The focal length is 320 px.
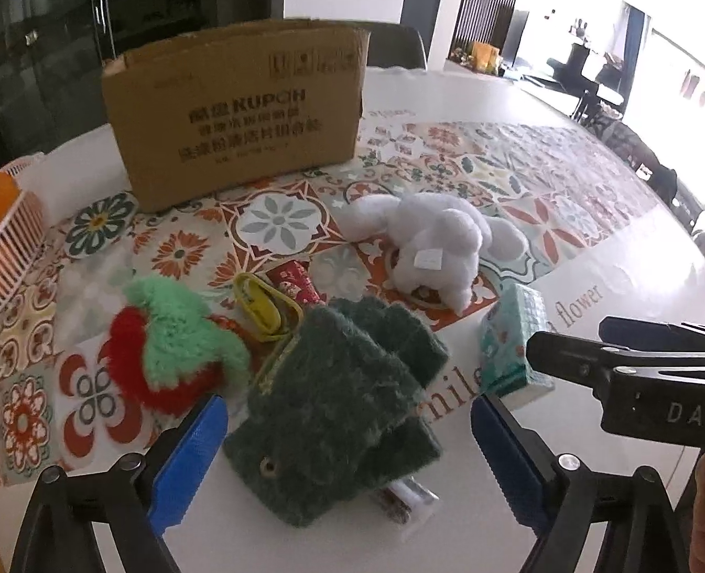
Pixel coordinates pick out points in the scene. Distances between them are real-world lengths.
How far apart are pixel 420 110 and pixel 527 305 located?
41.7cm

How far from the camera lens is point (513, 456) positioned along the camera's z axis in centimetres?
7.5

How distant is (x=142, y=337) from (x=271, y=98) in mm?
216

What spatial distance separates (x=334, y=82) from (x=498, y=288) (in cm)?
23.4

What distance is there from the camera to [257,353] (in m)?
0.195

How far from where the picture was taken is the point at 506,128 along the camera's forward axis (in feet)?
1.596

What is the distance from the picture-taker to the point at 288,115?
0.259 metres

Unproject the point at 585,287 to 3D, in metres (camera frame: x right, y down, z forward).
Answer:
(0.244, -0.003, 0.273)

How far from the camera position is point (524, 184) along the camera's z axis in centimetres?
37.0

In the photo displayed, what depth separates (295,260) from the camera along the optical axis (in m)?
0.227

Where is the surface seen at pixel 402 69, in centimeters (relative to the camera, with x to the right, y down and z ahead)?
(11.4, -49.8, 61.2)

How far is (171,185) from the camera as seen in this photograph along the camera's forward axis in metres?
0.254

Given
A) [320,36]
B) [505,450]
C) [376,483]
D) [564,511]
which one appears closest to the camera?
[564,511]

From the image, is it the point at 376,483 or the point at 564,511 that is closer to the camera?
the point at 564,511

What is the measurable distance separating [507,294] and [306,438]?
0.153 meters

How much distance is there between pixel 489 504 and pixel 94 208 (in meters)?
0.460

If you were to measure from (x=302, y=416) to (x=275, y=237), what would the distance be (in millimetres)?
168

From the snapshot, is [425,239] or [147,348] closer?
[147,348]

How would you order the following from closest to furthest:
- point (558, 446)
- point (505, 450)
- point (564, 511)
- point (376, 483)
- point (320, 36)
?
point (564, 511) → point (505, 450) → point (376, 483) → point (558, 446) → point (320, 36)

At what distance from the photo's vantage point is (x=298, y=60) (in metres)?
0.219

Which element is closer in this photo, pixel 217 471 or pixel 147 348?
pixel 147 348

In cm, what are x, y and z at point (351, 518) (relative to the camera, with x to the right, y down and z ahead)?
(0.0, 12.9, 14.7)

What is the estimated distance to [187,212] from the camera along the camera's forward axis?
276 mm
